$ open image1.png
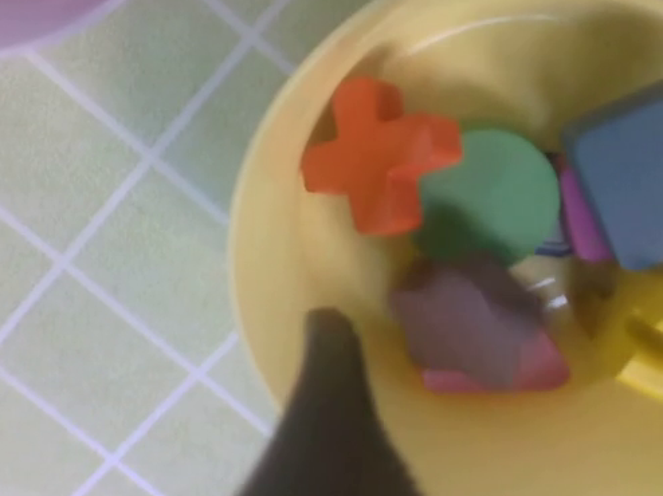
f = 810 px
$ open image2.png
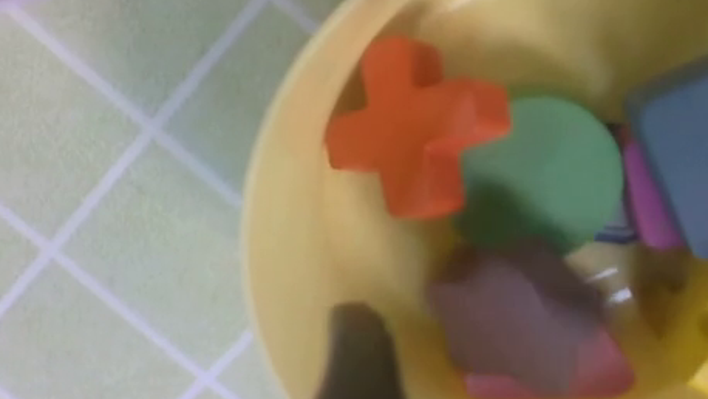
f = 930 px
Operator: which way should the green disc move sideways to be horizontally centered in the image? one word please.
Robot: left
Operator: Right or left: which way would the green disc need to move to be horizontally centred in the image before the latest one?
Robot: left
